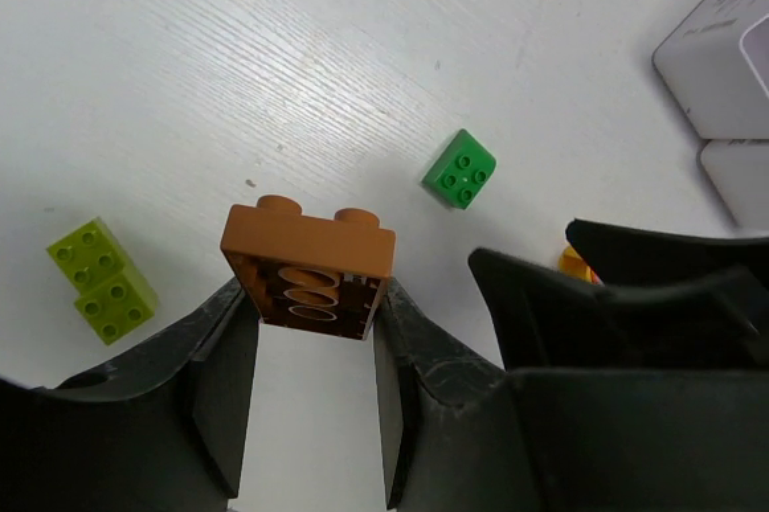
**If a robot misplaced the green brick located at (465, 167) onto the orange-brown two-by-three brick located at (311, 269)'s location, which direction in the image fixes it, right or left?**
Right

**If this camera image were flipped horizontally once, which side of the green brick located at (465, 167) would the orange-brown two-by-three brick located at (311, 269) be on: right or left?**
Right

